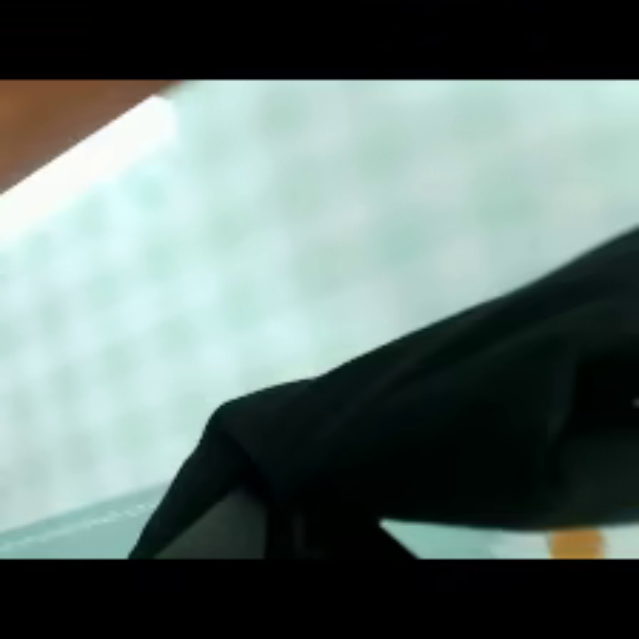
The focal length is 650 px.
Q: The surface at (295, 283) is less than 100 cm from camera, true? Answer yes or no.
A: yes
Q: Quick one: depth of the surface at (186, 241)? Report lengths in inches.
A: 25.8 in
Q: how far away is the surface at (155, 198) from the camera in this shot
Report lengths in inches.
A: 26.6 in
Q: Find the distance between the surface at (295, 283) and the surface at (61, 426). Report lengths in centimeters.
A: 33.1 cm
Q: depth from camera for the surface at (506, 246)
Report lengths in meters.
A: 0.502 m
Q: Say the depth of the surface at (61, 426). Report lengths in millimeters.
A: 738 mm
